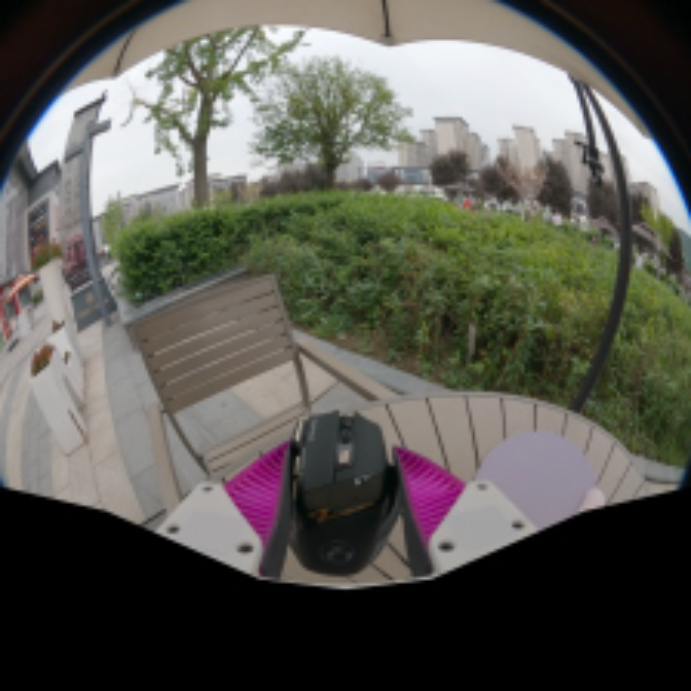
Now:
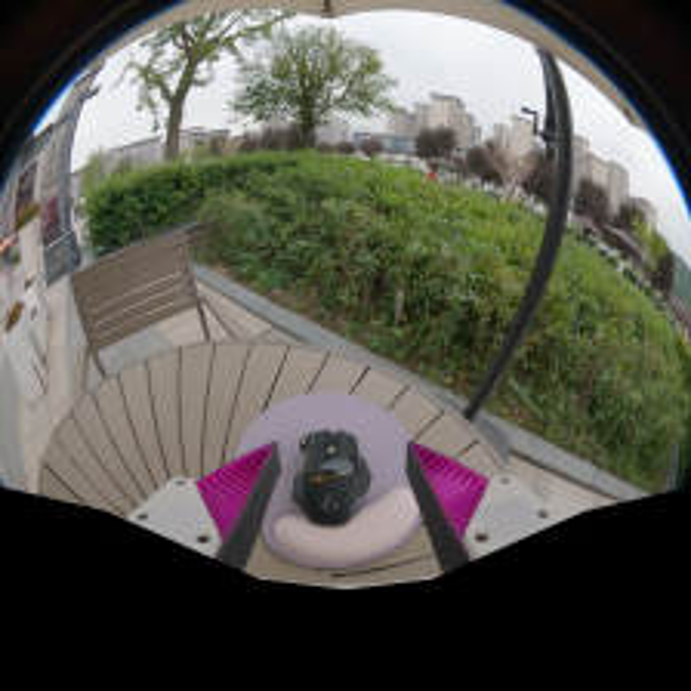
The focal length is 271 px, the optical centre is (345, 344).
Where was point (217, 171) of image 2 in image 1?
[255, 215]
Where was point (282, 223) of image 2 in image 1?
[337, 266]
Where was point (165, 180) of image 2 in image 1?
[202, 226]
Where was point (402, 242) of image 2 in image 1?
[466, 276]
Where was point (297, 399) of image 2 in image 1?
[500, 446]
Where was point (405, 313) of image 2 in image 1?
[480, 347]
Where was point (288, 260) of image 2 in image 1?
[349, 304]
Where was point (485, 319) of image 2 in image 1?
[554, 343]
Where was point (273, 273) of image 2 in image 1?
[335, 318]
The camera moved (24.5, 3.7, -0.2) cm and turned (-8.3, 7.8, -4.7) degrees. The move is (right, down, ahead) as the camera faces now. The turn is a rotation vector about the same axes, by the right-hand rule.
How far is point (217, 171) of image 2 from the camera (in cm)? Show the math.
Match in image 1: (255, 215)
Lens distortion: too large to triangulate
Depth by eye ≈ 261.4 cm
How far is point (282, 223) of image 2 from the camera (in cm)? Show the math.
Match in image 1: (337, 266)
Lens distortion: too large to triangulate
Depth by eye ≈ 215.5 cm
